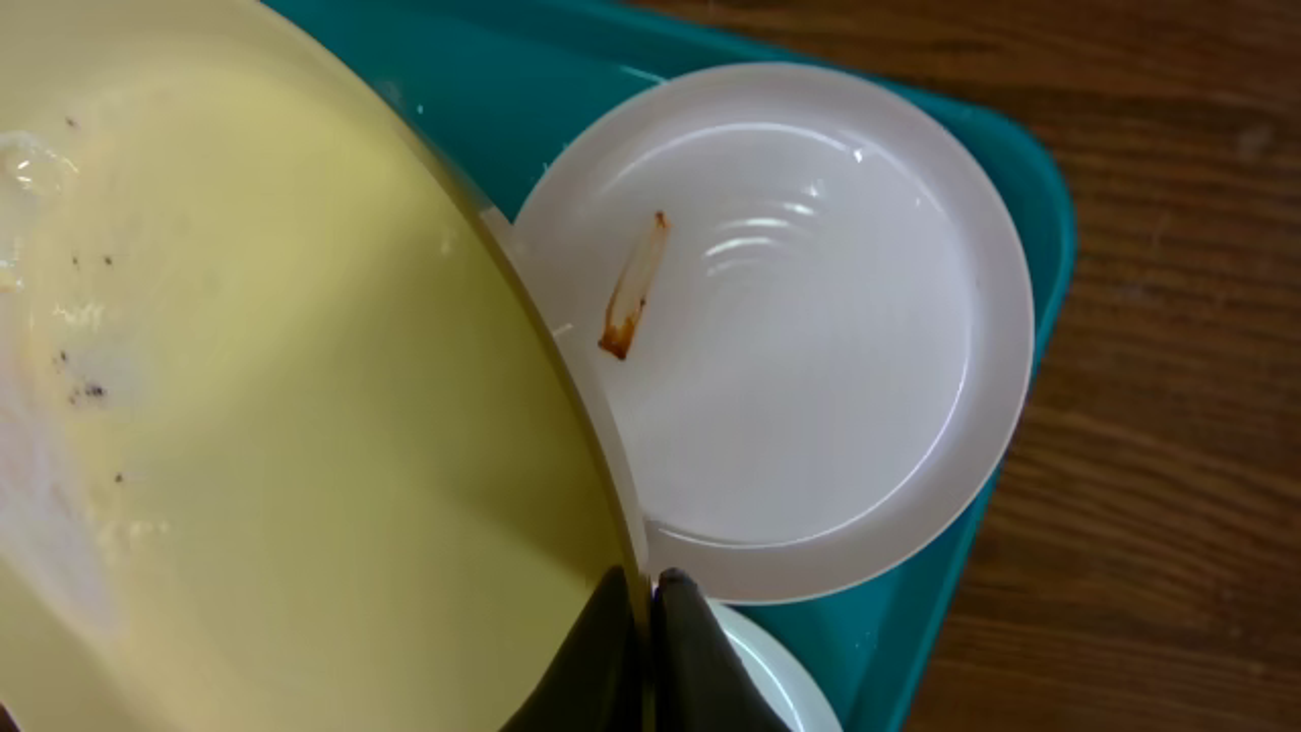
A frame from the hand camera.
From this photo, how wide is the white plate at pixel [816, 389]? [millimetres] 151 millimetres wide.
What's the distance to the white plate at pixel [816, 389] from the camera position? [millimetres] Looks like 245 millimetres.
